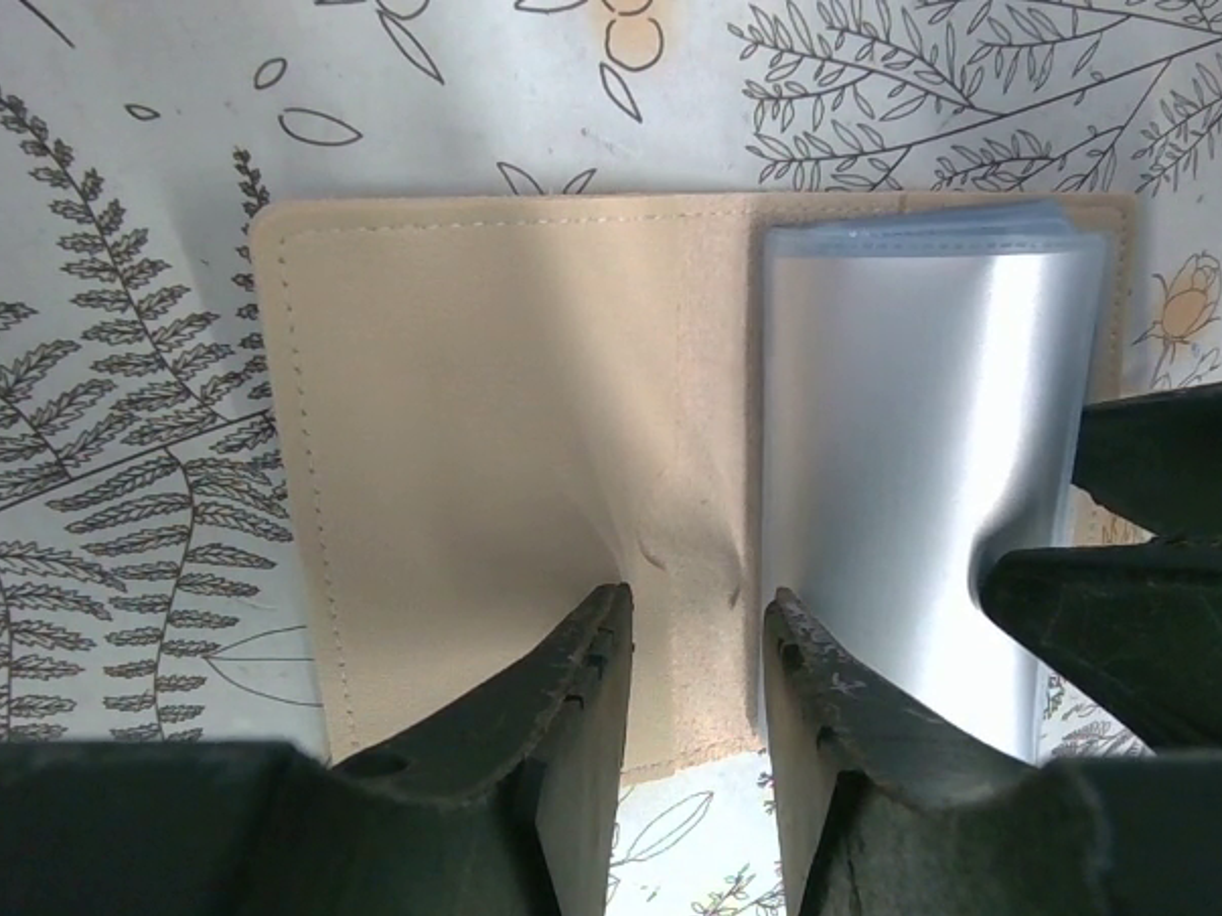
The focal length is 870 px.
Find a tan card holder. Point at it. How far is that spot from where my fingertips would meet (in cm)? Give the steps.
Where the fingertips would meet: at (692, 605), depth ≈ 14.9 cm
Tan card holder: at (513, 339), depth ≈ 13.1 cm
Forward = object depth - fingertip depth = 13.1 - 14.9 = -1.8 cm
Right of the fingertips ≈ -2.7 cm
Down from the fingertips ≈ -4.2 cm
Straight-line distance = √(forward² + right² + down²) = √((-1.8)² + (-2.7)² + (-4.2)²) = 5.3 cm
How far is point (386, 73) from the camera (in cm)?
11.6
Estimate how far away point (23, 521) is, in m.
0.114
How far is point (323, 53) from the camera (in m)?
0.113
